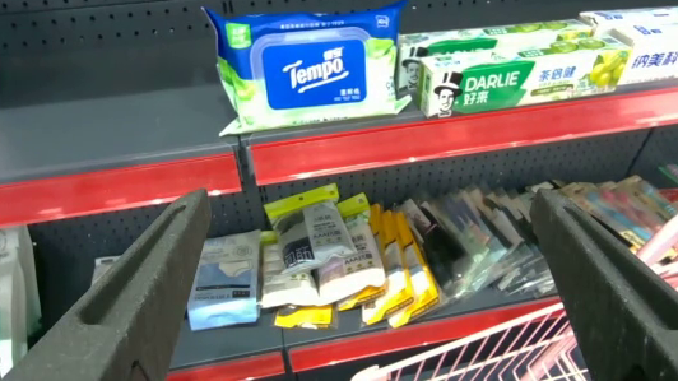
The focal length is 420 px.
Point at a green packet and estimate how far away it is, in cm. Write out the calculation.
Position in the image: (478, 82)
Edge pixels: (419, 89), (626, 63)
Apparent span = sqrt((626 - 419)^2 + (89 - 63)^2) = 209 px
Real span: about 22.4 cm
Depth = focal length * real span / apparent span = 420 * 22.4 / 209 = 45.0 cm
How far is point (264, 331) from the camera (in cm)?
73.8
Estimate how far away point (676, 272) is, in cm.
80.9
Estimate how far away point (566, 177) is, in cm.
98.7
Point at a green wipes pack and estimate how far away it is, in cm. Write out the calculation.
Position in the image: (305, 63)
Edge pixels: (219, 71), (395, 61)
Apparent span = sqrt((395 - 219)^2 + (71 - 61)^2) = 176 px
Real span: about 16.8 cm
Depth = focal length * real span / apparent span = 420 * 16.8 / 176 = 40.1 cm
